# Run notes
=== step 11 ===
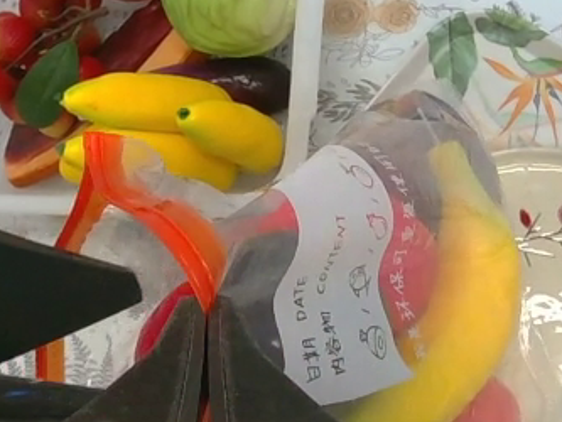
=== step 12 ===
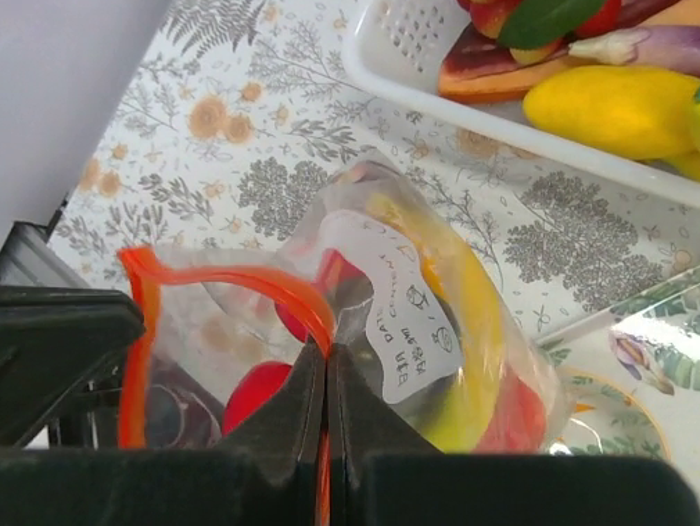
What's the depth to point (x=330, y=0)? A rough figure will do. about 53 cm
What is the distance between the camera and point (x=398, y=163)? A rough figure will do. about 49 cm
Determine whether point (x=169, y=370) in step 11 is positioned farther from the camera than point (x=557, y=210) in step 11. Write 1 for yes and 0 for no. 0
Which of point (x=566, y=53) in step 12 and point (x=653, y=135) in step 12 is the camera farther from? point (x=566, y=53) in step 12
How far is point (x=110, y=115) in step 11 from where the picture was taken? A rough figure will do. about 37 cm
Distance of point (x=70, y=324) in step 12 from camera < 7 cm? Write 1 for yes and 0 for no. 0
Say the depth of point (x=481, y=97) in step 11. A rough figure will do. about 48 cm
